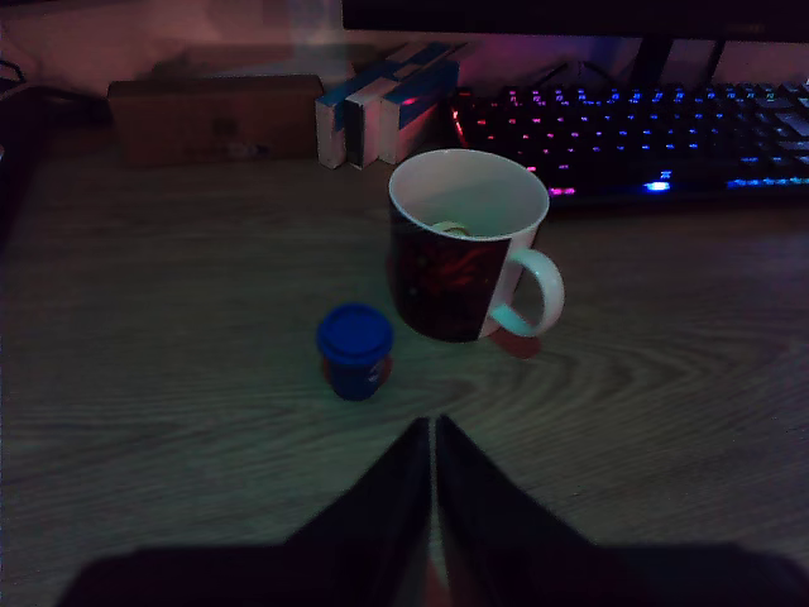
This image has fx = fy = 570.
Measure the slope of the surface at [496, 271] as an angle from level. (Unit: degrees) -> 86°
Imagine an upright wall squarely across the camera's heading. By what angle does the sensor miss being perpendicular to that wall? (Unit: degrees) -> 45°
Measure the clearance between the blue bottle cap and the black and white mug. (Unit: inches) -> 1.2 in
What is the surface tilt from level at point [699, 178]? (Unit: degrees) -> 54°
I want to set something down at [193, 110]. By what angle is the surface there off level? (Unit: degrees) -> 89°
